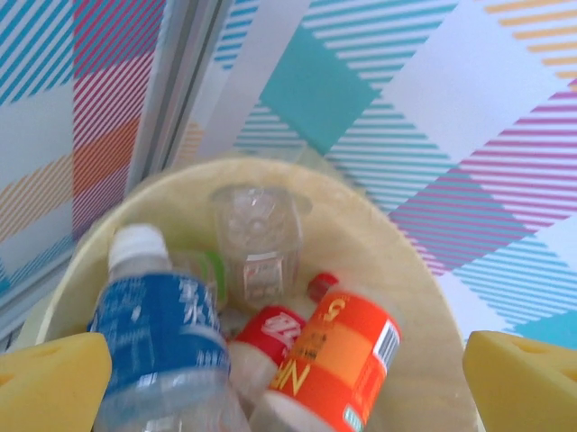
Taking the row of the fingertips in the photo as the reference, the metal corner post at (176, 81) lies above it.
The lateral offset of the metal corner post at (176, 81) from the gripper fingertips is 0.11 meters left.
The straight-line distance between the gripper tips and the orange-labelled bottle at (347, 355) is 0.12 meters.
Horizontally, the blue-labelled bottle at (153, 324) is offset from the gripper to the left.
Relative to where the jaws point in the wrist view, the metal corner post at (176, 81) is 0.04 meters up.
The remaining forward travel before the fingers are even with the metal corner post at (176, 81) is 0.31 meters.
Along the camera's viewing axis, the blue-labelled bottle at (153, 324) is 0.14 meters out.
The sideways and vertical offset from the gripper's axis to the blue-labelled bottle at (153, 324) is 0.05 meters left and 0.03 meters down.
